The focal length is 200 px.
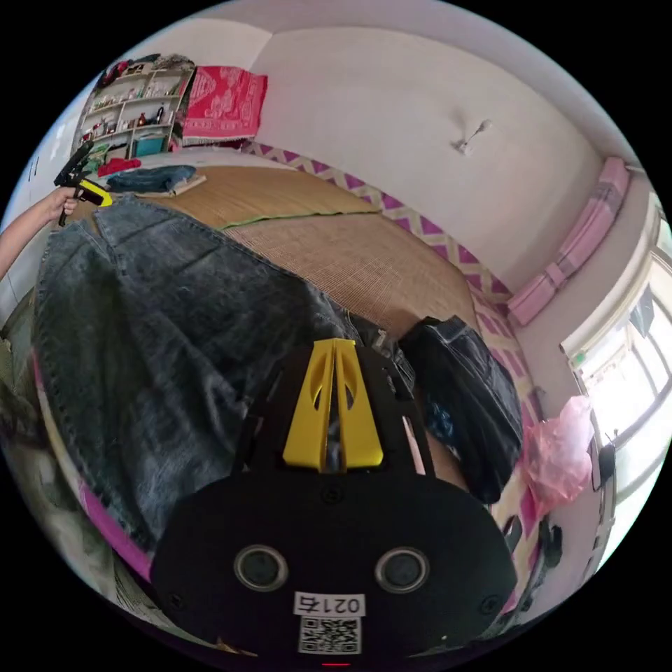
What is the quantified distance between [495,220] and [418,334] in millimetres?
2489

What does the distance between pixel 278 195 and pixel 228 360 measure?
1320 millimetres

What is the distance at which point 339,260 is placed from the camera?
34.39 inches

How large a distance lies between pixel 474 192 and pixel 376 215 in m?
1.312

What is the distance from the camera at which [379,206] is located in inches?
85.80

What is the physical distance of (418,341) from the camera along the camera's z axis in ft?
1.880

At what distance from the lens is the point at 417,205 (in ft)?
6.522

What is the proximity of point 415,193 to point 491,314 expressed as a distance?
5.547 ft

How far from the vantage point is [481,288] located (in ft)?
7.005

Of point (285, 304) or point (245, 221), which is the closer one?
point (285, 304)

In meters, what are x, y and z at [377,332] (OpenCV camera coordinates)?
(0.115, -0.028, 0.569)

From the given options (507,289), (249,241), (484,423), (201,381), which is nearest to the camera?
(201,381)

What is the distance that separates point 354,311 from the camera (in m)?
0.676

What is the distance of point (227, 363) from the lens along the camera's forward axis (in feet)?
1.151

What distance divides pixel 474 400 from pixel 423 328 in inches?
10.19

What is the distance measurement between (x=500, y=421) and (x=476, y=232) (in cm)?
247.5

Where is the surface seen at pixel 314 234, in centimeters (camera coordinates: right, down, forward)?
(-12.4, -56.1, 94.0)

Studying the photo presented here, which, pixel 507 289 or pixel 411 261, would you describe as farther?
pixel 507 289

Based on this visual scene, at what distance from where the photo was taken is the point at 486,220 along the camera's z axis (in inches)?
68.14

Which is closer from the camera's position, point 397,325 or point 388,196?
point 397,325

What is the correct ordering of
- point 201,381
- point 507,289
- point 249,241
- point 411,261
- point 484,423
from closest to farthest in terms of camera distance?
point 201,381 < point 484,423 < point 249,241 < point 411,261 < point 507,289

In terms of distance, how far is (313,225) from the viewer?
1.003 meters

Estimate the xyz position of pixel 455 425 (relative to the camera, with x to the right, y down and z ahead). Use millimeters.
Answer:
(323, 230, 461)
